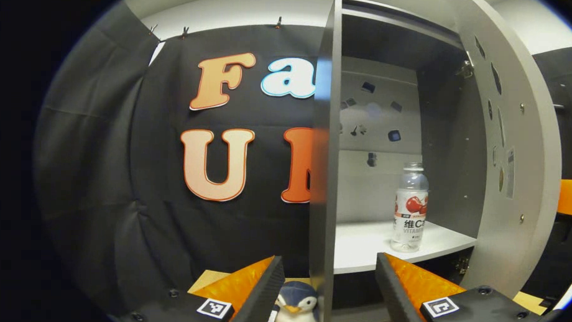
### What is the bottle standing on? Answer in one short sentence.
The bottle is standing on a white shelf inside the cabinet.

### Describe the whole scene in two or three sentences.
A grey cabinet stands open with a clear plastic bottle inside it. To its left, large orange and white letters are fixed to a black cloth backdrop. Two gripper fingers with orange parts and square markers reach in from the bottom, and a toy penguin is partly visible between them.

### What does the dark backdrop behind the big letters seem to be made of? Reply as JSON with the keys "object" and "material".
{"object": "dark backdrop", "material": "fabric"}

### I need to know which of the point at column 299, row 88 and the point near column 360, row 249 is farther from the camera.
The point at column 299, row 88

